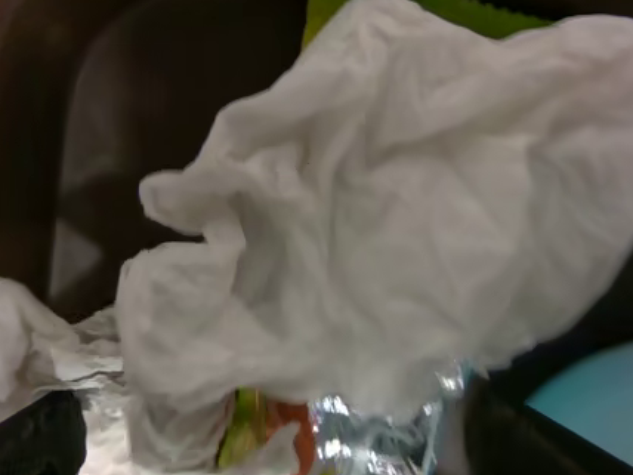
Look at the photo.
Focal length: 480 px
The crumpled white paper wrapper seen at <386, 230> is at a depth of 9 cm.
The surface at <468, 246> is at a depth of 8 cm.
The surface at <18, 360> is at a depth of 9 cm.
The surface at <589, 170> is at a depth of 9 cm.
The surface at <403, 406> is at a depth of 9 cm.
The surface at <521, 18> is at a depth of 11 cm.
